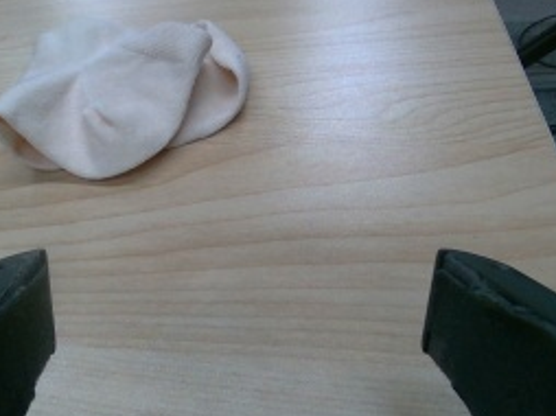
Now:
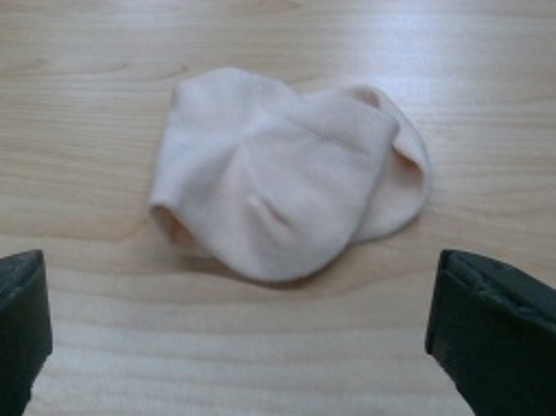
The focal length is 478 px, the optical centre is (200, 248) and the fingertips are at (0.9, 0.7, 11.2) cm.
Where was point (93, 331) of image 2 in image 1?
out of view
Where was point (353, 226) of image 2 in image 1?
[176, 124]
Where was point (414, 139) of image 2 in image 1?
[230, 50]
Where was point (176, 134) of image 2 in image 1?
[29, 73]
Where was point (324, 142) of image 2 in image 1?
[152, 60]
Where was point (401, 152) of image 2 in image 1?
[220, 63]
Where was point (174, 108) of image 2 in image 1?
[33, 56]
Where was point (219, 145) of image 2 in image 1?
[62, 73]
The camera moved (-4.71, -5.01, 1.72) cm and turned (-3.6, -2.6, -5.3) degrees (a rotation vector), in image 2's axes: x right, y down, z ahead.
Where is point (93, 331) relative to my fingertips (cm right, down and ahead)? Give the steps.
Match in image 1: out of view, so can't triangulate
Depth: about 15.7 cm
Right of the camera = (x - centre x) * depth / focal length = (93 - 200) * 15.7 / 478 = -3.5 cm
Down from the camera = (y - centre y) * depth / focal length = (331 - 248) * 15.7 / 478 = 2.7 cm
Offset = (right, down, depth) - fingertips = (-3.5, 2.7, 15.7) - (0.9, 0.7, 11.2) = (-4.4, 2.0, 4.5) cm
Would the fingertips close on that exact spot? no
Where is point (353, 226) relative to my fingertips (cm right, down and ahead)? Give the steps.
Match in image 1: (176, 124)
Lens distortion: small
With the camera's turn undone = (176, 124) rotated by (3.6, 2.6, 5.3) degrees = (211, 91)
Shift in x = 211 - 353 = -142 px
Pixels from centre = 211 - 200 = 11 px
Depth = (focal length * move right - pixels from centre * move ahead) / shift = (478 * (-4.71) - 11 * 1.72) / (-142) = (-2251.38 - 18.92) / (-142) = -2270.3 / (-142) = 16.0 cm
Right of the camera = (x - centre x) * depth / focal length = (353 - 200) * 16.0 / 478 = 5.1 cm
Down from the camera = (y - centre y) * depth / focal length = (226 - 248) * 16.0 / 478 = -0.7 cm
Offset = (right, down, depth) - fingertips = (5.1, -0.7, 16.0) - (0.9, 0.7, 11.2) = (4.2, -1.4, 4.8) cm
Would the fingertips close on that exact spot? no
